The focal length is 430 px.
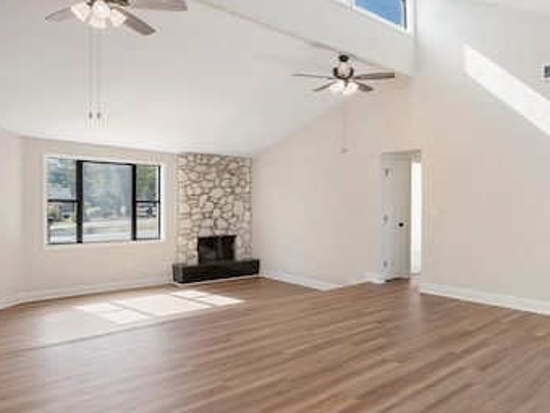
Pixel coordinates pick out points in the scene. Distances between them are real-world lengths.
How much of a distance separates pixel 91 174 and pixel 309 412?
6941 mm

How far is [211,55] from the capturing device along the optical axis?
18.7 ft

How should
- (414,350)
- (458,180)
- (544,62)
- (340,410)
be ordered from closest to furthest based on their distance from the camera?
(340,410), (414,350), (544,62), (458,180)

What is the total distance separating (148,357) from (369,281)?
13.7 ft

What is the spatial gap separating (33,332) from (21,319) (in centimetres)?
84

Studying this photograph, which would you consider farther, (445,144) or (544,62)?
(445,144)

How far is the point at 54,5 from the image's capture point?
4492 mm

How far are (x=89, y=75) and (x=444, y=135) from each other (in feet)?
15.5

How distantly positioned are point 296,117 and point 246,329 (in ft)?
14.9

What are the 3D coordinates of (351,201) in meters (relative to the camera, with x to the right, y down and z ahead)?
(1.42, -0.09, 7.53)

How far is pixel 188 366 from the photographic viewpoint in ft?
12.4

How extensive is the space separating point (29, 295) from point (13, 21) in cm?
468

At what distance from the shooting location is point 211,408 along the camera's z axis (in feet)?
9.86

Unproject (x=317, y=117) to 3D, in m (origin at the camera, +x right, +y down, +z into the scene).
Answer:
(0.88, -1.69, 8.16)

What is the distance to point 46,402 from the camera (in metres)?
3.30

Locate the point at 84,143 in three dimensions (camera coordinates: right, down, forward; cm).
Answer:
(-319, -111, 816)

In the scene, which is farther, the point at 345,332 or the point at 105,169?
the point at 105,169

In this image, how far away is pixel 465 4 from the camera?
5.64 meters

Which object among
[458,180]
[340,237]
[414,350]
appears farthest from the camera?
[340,237]

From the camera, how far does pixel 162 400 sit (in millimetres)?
3180

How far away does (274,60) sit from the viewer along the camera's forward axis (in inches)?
242

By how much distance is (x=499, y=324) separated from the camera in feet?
14.8

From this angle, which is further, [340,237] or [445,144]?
[340,237]
